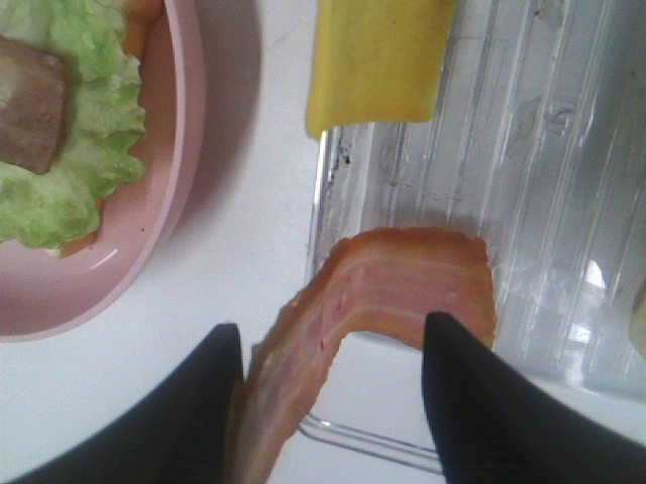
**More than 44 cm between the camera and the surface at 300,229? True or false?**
false

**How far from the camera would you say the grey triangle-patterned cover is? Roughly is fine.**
I don't see any grey triangle-patterned cover in this image.

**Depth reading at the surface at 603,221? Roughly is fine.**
Close to 18 cm.

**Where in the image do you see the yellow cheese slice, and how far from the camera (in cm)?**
380,62, 14 cm

